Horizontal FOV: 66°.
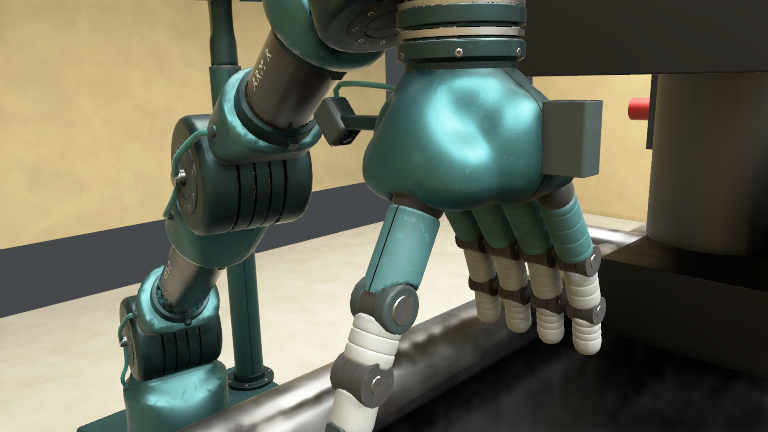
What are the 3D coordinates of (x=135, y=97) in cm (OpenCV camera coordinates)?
(-236.5, -112.8, 565.9)

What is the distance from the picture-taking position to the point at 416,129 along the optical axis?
9.94 inches

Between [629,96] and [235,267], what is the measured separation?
16.756 feet

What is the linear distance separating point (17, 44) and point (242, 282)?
16.447 ft

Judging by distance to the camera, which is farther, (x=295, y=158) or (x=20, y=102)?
(x=20, y=102)

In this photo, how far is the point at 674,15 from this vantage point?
509mm

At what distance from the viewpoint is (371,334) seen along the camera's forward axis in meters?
0.258

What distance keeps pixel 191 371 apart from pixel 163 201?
17.966ft

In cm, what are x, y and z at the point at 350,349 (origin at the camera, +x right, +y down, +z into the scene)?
(-1.5, 5.9, 26.1)

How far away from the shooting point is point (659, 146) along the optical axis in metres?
1.064

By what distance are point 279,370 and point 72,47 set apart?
12.936 feet

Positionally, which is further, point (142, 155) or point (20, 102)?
point (142, 155)

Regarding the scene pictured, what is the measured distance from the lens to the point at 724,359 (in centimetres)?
88.3

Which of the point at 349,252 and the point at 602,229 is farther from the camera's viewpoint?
the point at 349,252

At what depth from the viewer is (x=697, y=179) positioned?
3.273ft

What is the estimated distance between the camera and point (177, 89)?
5935mm

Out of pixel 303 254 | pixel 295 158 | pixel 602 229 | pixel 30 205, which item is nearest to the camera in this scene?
pixel 295 158

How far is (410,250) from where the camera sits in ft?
0.854

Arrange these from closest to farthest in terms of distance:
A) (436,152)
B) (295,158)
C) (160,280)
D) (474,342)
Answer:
(436,152), (295,158), (160,280), (474,342)

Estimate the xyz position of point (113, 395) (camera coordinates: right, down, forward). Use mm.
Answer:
(-1205, 800, 2648)

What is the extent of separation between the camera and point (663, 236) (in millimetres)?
1069

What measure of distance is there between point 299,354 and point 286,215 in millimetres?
2575

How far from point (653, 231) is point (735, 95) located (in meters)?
0.274
